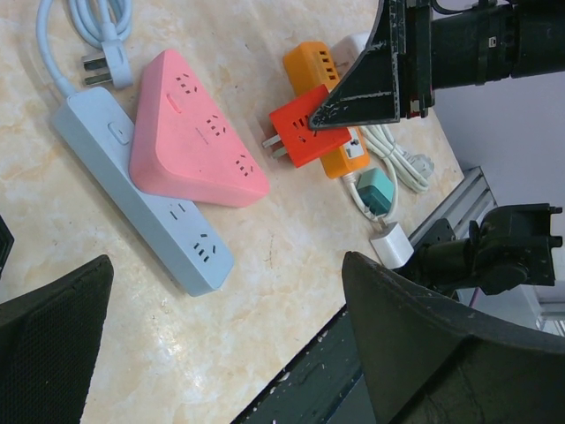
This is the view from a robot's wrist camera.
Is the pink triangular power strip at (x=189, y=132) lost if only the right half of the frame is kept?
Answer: Yes
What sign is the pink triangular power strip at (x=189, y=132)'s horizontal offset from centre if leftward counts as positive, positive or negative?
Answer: Positive
